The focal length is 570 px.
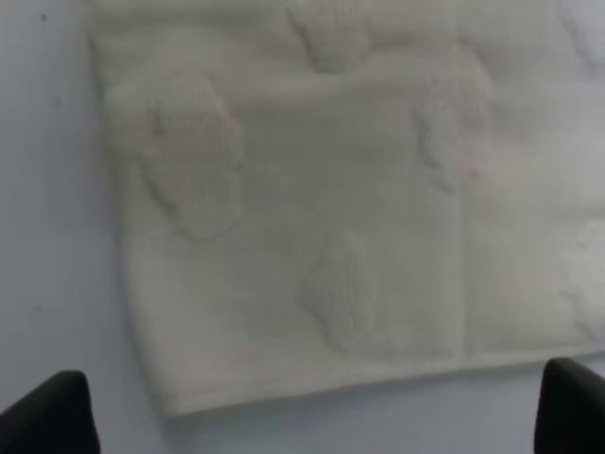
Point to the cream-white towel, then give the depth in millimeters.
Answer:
(312,209), 193 millimeters

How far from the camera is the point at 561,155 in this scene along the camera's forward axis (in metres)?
0.194

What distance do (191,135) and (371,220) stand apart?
6.6 centimetres

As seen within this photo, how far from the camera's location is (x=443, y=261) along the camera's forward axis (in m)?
0.199

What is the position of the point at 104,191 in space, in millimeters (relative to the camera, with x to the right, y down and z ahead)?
(-68, -12, 195)

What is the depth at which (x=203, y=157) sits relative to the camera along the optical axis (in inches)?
7.41

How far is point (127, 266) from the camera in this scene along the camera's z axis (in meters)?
0.195

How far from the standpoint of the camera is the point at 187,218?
19.1cm

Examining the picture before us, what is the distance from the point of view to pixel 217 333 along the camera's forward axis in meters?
0.196

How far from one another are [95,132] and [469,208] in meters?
0.127

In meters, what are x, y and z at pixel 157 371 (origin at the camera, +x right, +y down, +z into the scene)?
(-0.050, 0.049, 0.197)

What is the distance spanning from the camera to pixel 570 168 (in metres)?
0.195

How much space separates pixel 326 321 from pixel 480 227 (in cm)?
6.2

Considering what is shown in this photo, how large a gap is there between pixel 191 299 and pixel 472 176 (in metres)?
0.103

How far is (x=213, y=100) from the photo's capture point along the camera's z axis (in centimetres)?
18.6
